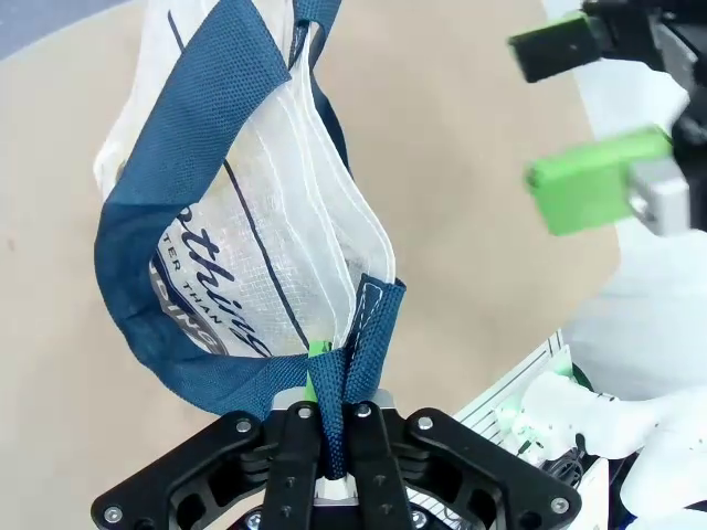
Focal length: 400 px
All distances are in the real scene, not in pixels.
Q: Judging from the image, how far is the point at (93, 403) from the point at (245, 149)? Say it as you would aloud.
A: Thirty-four centimetres.
Q: The point at (421, 45) closer than 70 centimetres to the lens?
A: Yes.
Q: How much distance separates the camera from the point at (245, 149)? Say it as you would aloud.
A: Twelve centimetres.
Q: Which is closer to where the photo was taken from, the point at (180, 84) or the point at (487, 307)?
A: The point at (180, 84).
Q: Is it more than 70 centimetres from the camera to the point at (93, 403)?
A: No.
